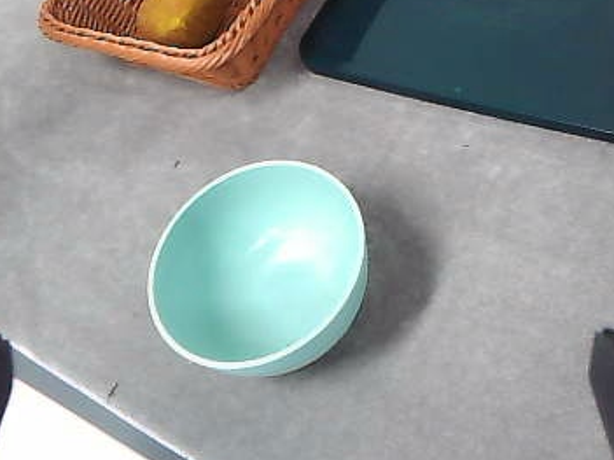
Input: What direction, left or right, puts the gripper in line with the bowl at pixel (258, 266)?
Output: Left
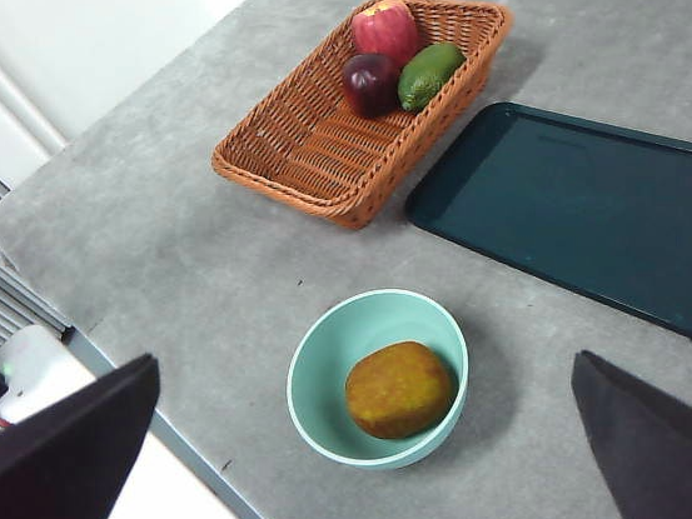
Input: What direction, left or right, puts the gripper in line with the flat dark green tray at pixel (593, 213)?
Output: Right
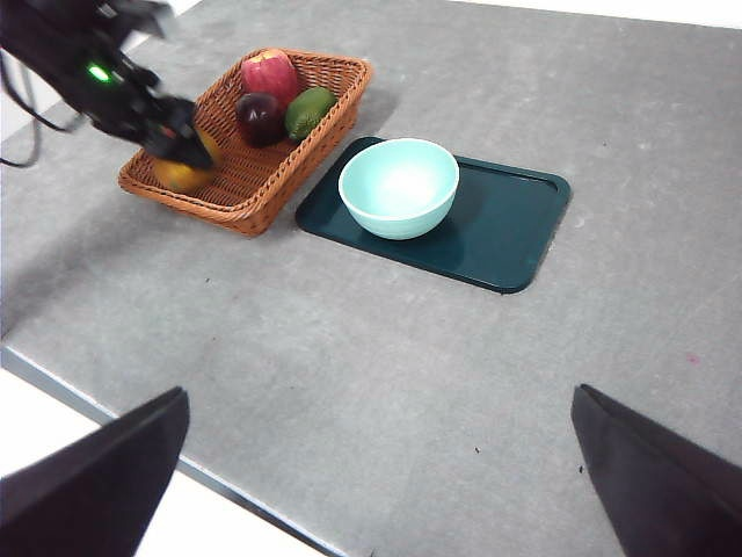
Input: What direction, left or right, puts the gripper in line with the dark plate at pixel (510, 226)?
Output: Right
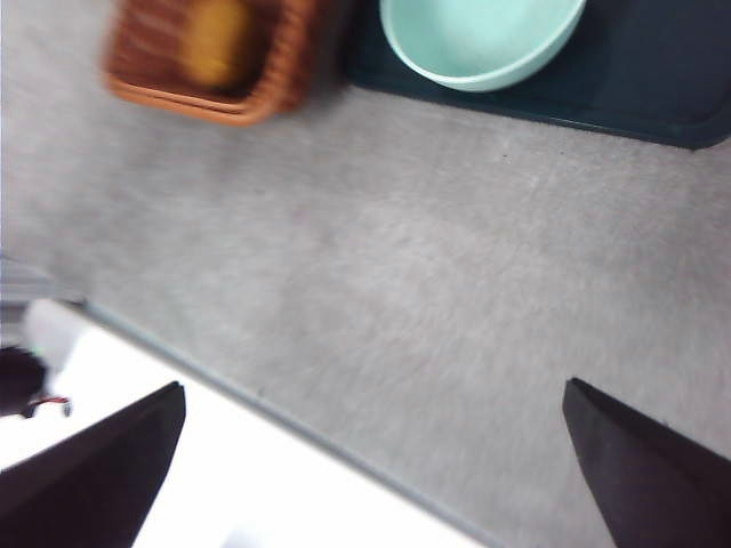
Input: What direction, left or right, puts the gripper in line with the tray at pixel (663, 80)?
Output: Right
